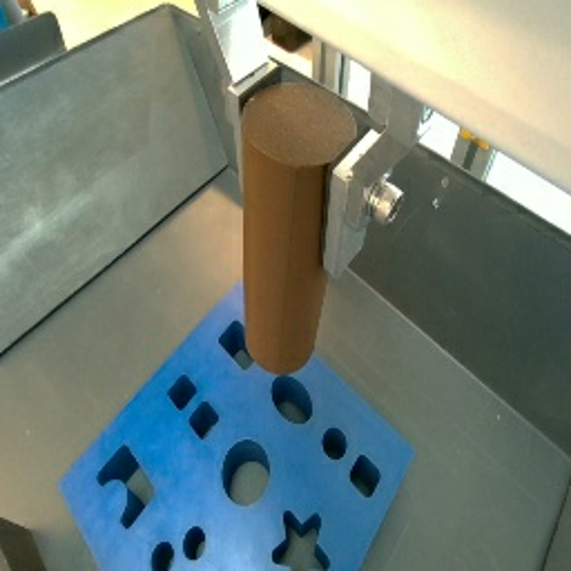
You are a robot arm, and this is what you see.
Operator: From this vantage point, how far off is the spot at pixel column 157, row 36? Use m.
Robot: Approximately 0.517 metres
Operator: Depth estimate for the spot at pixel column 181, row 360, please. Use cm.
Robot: Approximately 35.9 centimetres
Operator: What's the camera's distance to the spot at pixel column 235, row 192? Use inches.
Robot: Approximately 21.5 inches
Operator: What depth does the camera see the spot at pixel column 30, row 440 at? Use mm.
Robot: Approximately 371 millimetres
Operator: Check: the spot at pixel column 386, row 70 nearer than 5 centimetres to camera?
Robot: No
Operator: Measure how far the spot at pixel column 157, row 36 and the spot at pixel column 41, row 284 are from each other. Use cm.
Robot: Approximately 31.3 centimetres
